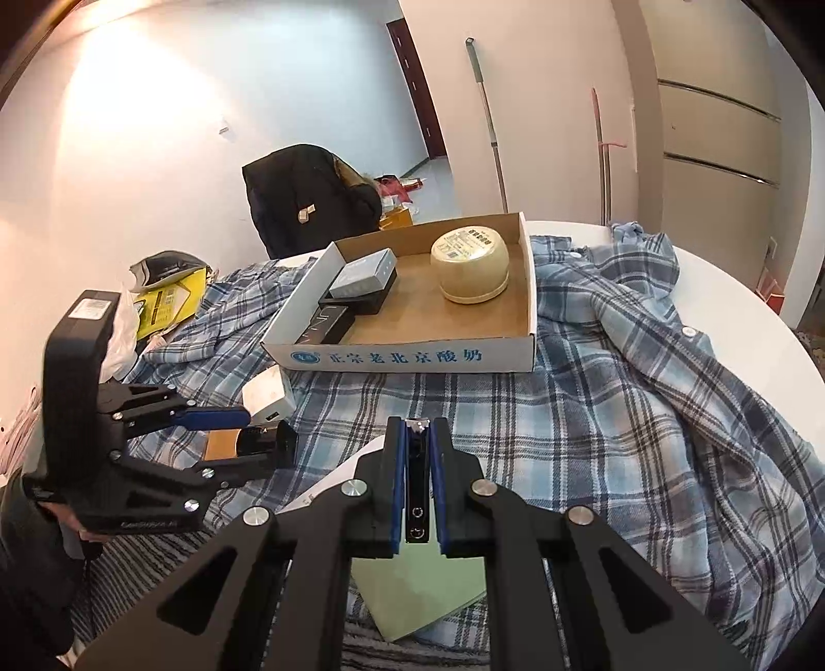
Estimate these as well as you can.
Say the blue plaid shirt at column 644, row 403 is blown leftward. Does it drift toward the middle or the edge of the image?
Answer:
the middle
Sweeping your eyes across from the right edge, would the blue plaid shirt at column 644, row 403 be seen after or before the midpoint?
Answer:
before
Which side of the photo, bottom or top, should a crop start from so that the chair at column 309, row 202 disappears before the small black-and-silver nail clipper at column 416, row 485?
Answer:
top
